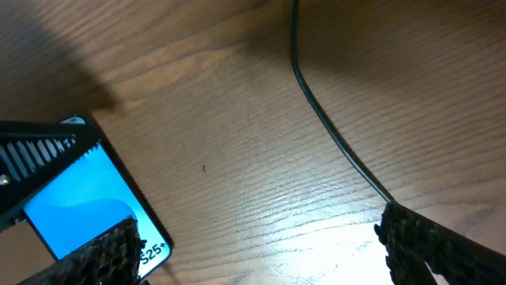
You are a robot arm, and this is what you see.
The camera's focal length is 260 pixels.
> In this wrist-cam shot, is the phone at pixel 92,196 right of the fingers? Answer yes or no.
no
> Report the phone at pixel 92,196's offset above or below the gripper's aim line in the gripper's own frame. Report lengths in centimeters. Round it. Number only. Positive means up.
-8
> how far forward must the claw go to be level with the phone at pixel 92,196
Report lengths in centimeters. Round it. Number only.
12
